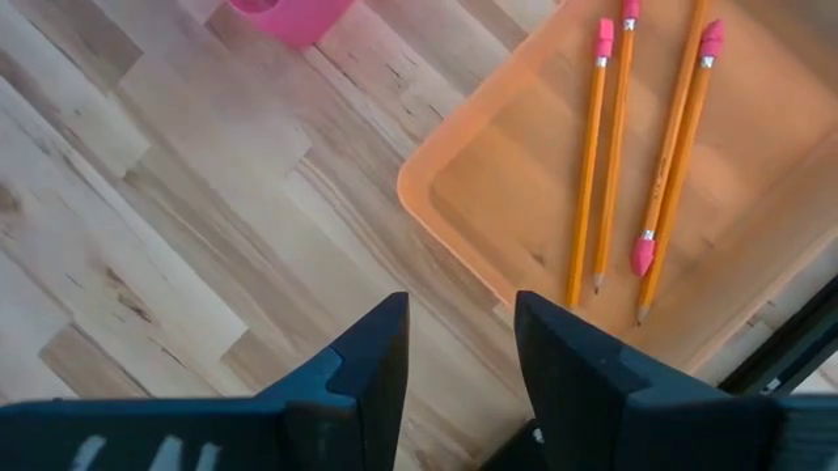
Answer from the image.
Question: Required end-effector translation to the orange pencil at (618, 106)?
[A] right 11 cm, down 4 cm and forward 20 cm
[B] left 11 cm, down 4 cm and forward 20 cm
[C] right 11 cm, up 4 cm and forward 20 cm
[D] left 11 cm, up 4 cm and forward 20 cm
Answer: [C] right 11 cm, up 4 cm and forward 20 cm

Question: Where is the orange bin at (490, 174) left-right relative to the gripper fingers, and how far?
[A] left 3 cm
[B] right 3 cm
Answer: [B] right 3 cm

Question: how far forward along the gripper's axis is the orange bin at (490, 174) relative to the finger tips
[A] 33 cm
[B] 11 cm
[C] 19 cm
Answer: [C] 19 cm

